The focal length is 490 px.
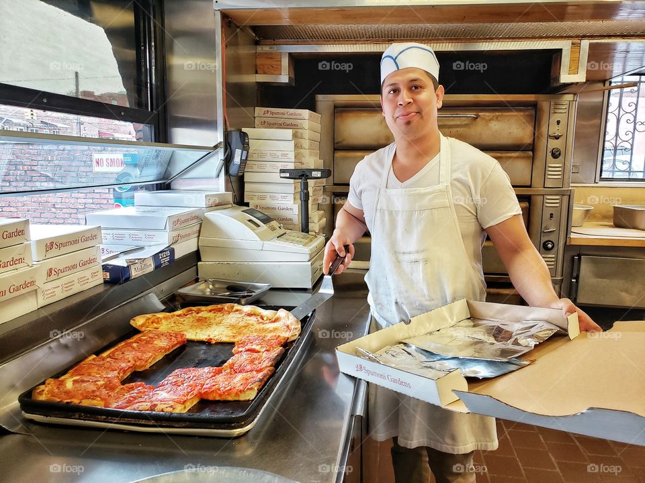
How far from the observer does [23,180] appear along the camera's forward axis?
1823 millimetres

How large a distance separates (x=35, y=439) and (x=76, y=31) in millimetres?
1707

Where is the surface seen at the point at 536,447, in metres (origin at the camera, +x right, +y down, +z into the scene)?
(1.33, 1.29, 3.04)

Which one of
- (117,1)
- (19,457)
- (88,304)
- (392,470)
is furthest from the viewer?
(392,470)

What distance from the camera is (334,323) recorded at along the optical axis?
1911 millimetres

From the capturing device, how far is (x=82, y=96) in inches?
82.3

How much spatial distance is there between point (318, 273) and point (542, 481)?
171 centimetres

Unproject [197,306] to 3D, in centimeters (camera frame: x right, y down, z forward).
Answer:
(-49, 26, 193)

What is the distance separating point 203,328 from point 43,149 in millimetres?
911

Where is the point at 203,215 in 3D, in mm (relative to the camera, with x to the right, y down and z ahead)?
(-576, -129, 2369)

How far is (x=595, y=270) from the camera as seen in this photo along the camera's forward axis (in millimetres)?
3297

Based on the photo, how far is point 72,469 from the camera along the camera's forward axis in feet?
3.25

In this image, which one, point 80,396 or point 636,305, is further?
point 636,305

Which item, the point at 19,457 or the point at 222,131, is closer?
the point at 19,457

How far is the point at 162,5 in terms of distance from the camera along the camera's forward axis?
8.88ft

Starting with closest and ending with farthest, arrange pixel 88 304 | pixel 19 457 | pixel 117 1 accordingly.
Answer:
pixel 19 457 → pixel 88 304 → pixel 117 1

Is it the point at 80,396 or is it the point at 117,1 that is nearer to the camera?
the point at 80,396

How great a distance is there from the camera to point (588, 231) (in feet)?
11.7

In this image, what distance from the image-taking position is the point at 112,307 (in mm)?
1691

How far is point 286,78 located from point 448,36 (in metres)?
1.04

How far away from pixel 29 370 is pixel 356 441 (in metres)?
0.96

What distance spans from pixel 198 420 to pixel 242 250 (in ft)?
4.24

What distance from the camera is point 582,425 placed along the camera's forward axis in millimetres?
940
